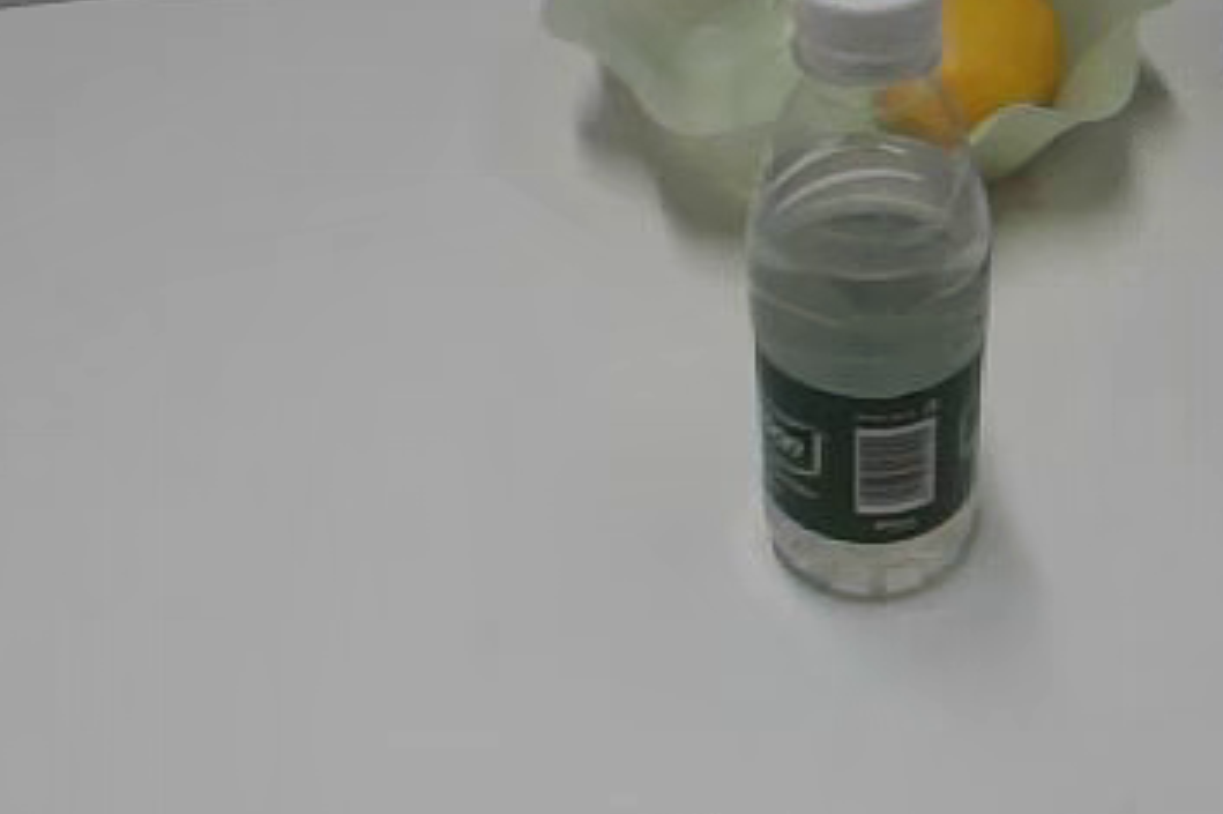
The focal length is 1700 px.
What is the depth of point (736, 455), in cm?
49.4
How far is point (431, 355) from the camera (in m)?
0.527
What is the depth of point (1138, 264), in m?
0.555
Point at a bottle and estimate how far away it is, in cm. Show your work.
Pixel: (867, 226)
Opposite edges: (750, 268), (985, 268)
Size in pixels = 985 - 750 = 235 px
Physical size ≈ 5.4 cm
Distance from the camera = focal length · physical size / size in pixels = 1700 · 5.4 / 235 = 39.1 cm
